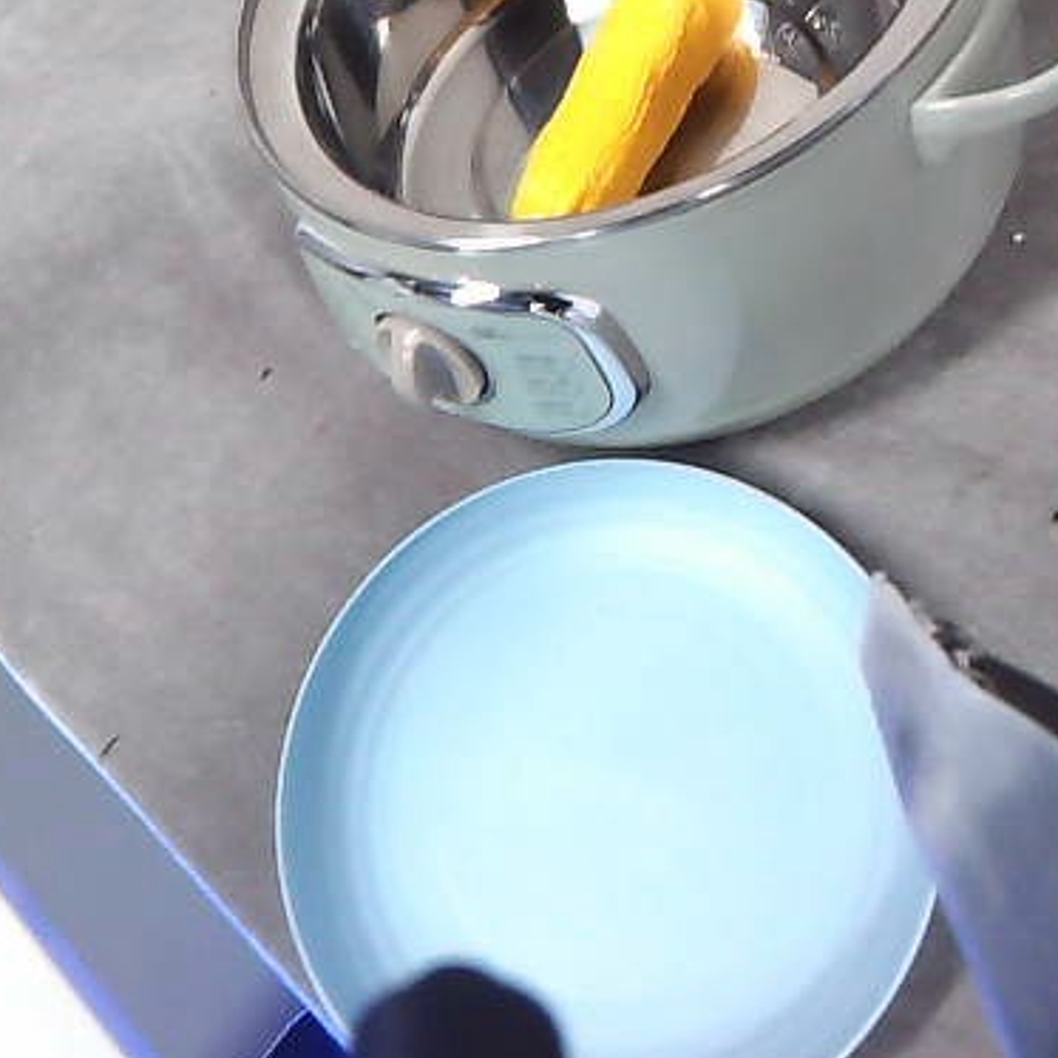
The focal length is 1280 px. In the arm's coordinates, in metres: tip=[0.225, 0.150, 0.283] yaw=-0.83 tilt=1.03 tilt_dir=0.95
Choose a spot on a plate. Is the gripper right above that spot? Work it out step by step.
Plate: at (588, 775)
Going straight down, the gripper lands at: (746, 1049)
Error right in the picture ≈ -0.037 m
Error up in the picture ≈ 0.076 m
Picture right, in the arm's axes = (cos(yaw), sin(yaw)) = (cos(-0.83), sin(-0.83)) = (0.675, -0.738)
Picture up, in the arm's axes = (-sin(yaw), cos(yaw)) = (0.738, 0.675)
Move = error right × picture right + error up × picture up = -0.037 × (0.675, -0.738) + 0.076 × (0.738, 0.675) = (0.031, 0.079) m
New position = tip + move = (0.225, 0.150) + (0.031, 0.079) = (0.256, 0.229) m
Length of the move = √(0.031² + 0.079²) = 0.085 m
Lined up (within 0.02 m)? 0.085 ≥ 0.02, so no
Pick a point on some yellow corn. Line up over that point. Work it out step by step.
Yellow corn: at (662, 38)
Going straight down, the gripper lands at: (746, 1049)
Error right in the picture ≈ 0.021 m, ignoring height (the point only appears left of the landing spot because of the viewpoint)
Error up in the picture ≈ 0.283 m
Picture right, in the arm's axes = (cos(yaw), sin(yaw)) = (cos(-0.83), sin(-0.83)) = (0.675, -0.738)
Picture up, in the arm's axes = (-sin(yaw), cos(yaw)) = (0.738, 0.675)
Move = error right × picture right + error up × picture up = 0.021 × (0.675, -0.738) + 0.283 × (0.738, 0.675) = (0.223, 0.176) m
New position = tip + move = (0.225, 0.150) + (0.223, 0.176) = (0.448, 0.326) m
Length of the move = √(0.223² + 0.176²) = 0.284 m
Lined up before moving (within 0.02 m)? 0.284 ≥ 0.02, so no
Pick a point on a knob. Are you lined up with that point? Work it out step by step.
Knob: at (429, 367)
Going straight down, the gripper lands at: (746, 1049)
Error right in the picture ≈ -0.062 m
Error up in the picture ≈ 0.176 m
Picture right, in the arm's axes = (cos(yaw), sin(yaw)) = (cos(-0.83), sin(-0.83)) = (0.675, -0.738)
Picture up, in the arm's axes = (-sin(yaw), cos(yaw)) = (0.738, 0.675)
Move = error right × picture right + error up × picture up = -0.062 × (0.675, -0.738) + 0.176 × (0.738, 0.675) = (0.088, 0.165) m
New position = tip + move = (0.225, 0.150) + (0.088, 0.165) = (0.313, 0.315) m
Length of the move = √(0.088² + 0.165²) = 0.187 m
Lined up (within 0.02 m)? 0.187 ≥ 0.02, so no
